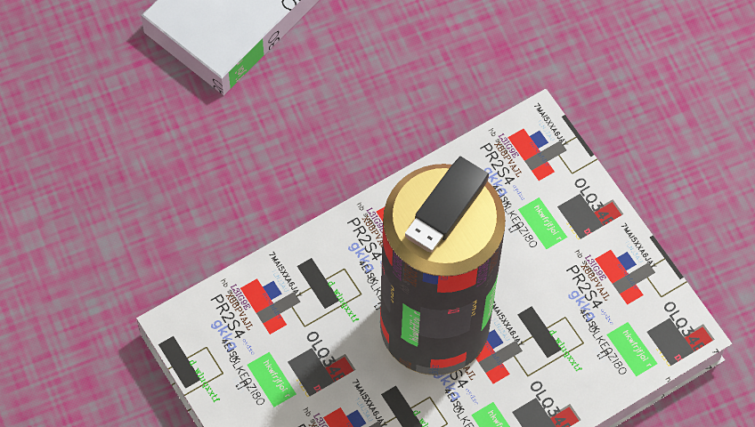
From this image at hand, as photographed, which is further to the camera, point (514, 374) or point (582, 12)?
point (582, 12)

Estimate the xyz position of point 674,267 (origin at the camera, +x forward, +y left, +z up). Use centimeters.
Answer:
(111.2, -14.6, -2.7)

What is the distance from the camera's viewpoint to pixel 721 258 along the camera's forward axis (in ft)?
3.74

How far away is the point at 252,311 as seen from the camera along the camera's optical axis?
1.10 meters

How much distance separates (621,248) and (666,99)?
0.10m

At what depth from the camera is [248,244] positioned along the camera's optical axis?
1.14m

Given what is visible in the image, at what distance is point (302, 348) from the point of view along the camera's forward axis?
1093 mm

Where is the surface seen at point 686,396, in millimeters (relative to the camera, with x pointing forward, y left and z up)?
(1110, -152, -90)

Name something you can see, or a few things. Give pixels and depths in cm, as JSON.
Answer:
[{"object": "book", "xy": [552, 320], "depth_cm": 110.0}, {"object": "plug", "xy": [447, 204], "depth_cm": 96.9}]

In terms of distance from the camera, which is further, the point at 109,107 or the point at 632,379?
the point at 109,107

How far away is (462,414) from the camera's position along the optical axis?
1.08 m

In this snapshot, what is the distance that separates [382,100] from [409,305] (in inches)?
7.57

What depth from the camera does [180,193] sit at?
45.36 inches

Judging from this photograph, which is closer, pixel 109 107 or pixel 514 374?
pixel 514 374

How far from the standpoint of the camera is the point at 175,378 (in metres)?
1.09

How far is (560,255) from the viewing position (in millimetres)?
1114

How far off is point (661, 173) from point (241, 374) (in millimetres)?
244

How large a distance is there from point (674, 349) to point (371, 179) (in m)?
0.18
